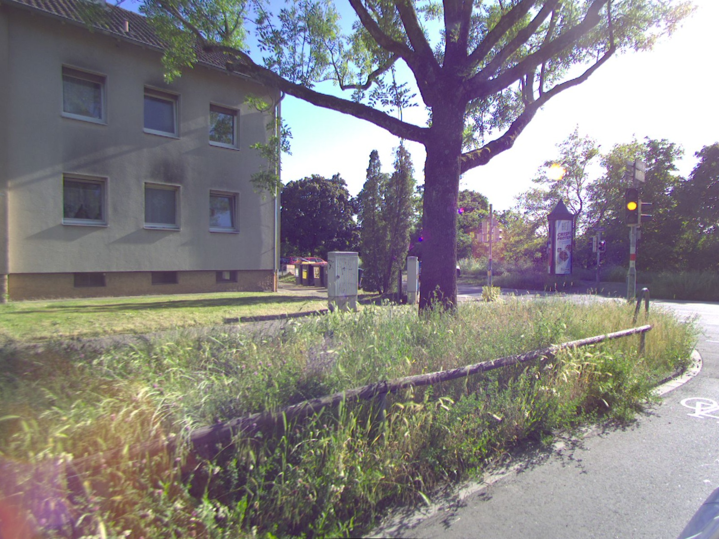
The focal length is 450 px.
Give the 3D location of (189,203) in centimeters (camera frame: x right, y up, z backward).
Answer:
(-541, 202, -1437)

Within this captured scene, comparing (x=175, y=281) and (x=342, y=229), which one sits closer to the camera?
(x=175, y=281)

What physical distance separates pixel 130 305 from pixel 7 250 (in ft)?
12.3

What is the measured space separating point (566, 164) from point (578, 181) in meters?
2.23

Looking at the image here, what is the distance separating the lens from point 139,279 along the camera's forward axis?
13502 mm

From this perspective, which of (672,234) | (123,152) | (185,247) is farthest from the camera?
(672,234)

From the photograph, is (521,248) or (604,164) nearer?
(604,164)

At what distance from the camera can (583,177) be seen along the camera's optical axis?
121 feet

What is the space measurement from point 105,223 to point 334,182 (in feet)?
147

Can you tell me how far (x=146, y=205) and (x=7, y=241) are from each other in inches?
141

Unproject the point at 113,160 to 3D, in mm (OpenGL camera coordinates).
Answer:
(-6984, 2995, -12896)

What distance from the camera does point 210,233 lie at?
14844mm

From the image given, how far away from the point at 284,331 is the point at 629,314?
18.2 feet

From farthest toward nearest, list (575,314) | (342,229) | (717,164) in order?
(342,229) > (717,164) > (575,314)

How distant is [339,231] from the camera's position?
57.6 metres

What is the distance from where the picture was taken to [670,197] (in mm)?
32700

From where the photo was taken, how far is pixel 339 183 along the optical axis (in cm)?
5882

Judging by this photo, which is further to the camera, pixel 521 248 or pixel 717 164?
pixel 521 248

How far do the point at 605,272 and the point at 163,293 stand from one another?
2868 centimetres

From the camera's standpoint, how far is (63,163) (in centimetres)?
1212

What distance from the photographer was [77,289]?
12.5 metres

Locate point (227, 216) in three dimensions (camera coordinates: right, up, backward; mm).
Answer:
(-4573, 1759, -15594)

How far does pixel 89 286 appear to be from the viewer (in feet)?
41.5
